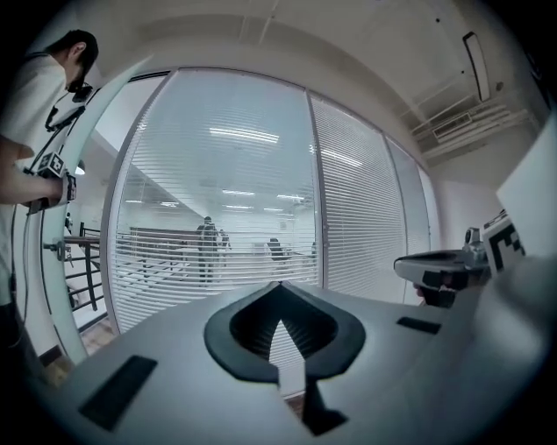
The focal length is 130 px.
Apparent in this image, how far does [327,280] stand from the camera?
2.075 feet

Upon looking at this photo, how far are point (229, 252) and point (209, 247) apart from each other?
83mm

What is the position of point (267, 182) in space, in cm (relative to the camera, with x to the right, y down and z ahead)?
(-5.2, -18.4, 59.2)

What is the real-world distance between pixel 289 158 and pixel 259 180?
20.8 cm

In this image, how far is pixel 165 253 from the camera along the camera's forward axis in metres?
0.422

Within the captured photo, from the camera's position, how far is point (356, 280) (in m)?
0.699

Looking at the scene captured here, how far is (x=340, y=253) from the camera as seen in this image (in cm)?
67.8

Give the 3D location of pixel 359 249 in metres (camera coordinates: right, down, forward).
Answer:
(0.493, 0.165, 0.729)

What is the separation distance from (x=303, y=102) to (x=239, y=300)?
1132 mm

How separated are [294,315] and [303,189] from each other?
621 millimetres

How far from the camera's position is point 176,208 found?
45.2cm

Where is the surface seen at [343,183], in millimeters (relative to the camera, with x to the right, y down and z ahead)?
(395, -238, 741)

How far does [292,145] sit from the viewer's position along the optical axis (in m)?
0.653

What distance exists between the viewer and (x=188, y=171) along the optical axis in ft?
1.555

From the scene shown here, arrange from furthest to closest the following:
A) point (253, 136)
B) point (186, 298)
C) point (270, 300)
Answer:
point (253, 136), point (186, 298), point (270, 300)

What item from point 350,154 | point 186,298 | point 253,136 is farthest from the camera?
point 350,154

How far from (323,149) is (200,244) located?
2.711 feet

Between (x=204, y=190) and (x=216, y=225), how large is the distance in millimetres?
154

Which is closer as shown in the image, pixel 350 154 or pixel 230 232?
pixel 230 232

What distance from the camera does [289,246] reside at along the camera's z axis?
0.599 meters

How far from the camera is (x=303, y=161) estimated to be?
66.5 cm

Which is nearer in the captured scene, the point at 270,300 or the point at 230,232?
the point at 270,300

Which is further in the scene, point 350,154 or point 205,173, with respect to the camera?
point 350,154
